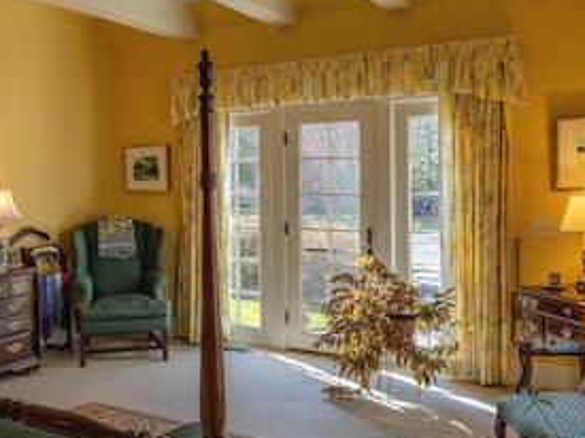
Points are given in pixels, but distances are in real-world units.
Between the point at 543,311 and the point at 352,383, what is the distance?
1403mm

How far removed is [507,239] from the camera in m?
5.31

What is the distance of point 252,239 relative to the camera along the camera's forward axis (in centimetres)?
650

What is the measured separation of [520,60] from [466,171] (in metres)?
0.78

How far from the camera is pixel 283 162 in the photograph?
20.7 feet

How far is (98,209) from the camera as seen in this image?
6.86 m

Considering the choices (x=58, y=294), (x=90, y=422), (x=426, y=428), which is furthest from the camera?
(x=58, y=294)

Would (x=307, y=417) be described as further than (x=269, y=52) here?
No

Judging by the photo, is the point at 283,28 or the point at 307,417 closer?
the point at 307,417

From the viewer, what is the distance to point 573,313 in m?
4.30

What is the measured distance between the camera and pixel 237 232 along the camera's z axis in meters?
6.55

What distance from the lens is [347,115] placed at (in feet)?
19.8

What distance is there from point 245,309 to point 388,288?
2033mm

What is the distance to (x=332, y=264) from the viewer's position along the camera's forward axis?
611 cm

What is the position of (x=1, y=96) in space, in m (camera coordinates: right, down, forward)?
(-2.36, -0.99, 5.79)

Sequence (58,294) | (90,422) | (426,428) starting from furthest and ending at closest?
(58,294)
(426,428)
(90,422)

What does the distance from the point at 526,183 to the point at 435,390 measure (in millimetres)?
1547

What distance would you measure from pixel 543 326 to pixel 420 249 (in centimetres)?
143

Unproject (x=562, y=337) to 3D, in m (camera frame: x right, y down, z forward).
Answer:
(1.54, 0.70, 4.36)

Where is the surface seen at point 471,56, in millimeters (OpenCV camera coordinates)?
(1196, -1089, 5369)

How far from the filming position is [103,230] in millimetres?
6317

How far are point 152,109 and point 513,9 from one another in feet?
10.4

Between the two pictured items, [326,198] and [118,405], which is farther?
[326,198]
